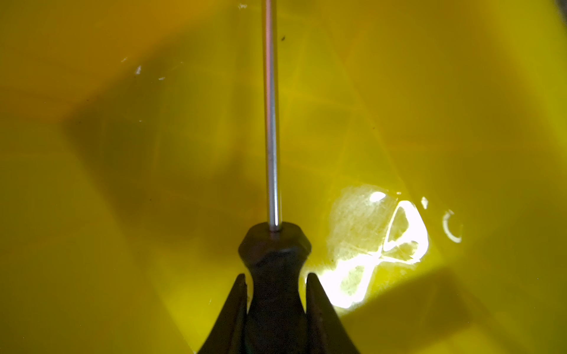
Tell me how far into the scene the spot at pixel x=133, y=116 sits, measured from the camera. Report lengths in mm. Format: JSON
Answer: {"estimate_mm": 112}
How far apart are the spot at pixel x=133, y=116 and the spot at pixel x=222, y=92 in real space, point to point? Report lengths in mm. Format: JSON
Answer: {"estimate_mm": 53}
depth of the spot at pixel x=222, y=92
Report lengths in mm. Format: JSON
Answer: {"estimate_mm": 107}
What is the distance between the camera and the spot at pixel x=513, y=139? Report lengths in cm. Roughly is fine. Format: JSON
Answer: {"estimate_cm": 9}
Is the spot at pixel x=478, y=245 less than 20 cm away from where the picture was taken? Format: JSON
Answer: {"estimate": true}
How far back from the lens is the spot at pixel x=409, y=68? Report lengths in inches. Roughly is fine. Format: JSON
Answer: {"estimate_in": 4}
